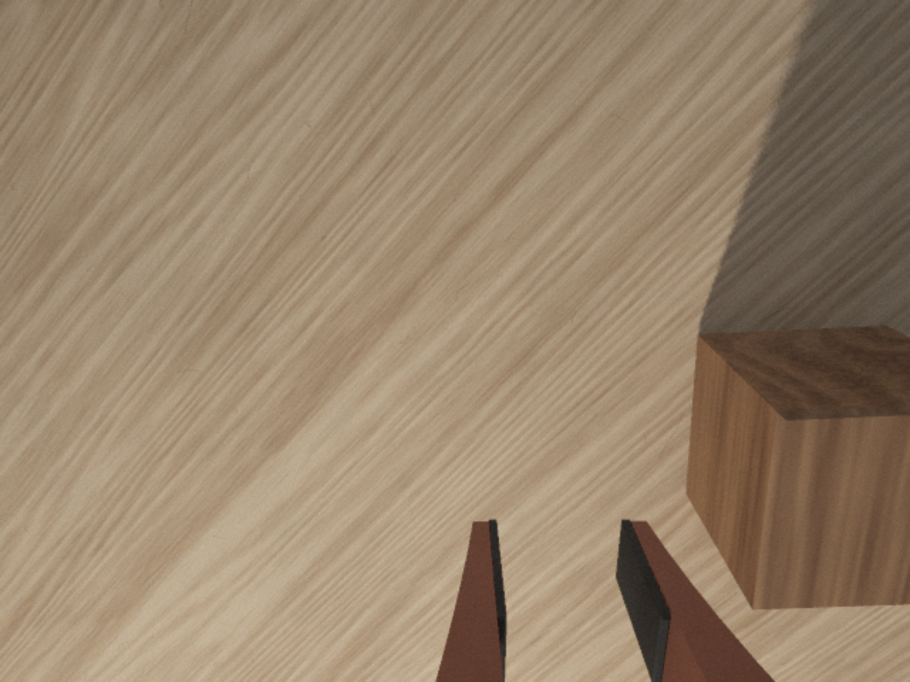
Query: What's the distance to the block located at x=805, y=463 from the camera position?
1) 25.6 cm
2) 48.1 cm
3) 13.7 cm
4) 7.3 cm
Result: 3) 13.7 cm
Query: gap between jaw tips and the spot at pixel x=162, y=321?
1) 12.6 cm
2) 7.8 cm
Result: 1) 12.6 cm
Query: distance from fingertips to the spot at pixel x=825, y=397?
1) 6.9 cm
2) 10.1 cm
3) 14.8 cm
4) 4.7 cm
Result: 1) 6.9 cm
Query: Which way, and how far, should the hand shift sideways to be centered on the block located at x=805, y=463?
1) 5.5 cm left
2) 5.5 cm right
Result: 2) 5.5 cm right
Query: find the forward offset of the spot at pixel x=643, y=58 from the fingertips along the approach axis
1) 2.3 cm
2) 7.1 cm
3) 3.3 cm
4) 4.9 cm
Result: 2) 7.1 cm
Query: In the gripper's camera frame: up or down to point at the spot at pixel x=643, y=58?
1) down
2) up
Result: 2) up
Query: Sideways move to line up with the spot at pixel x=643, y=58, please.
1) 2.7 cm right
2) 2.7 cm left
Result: 1) 2.7 cm right
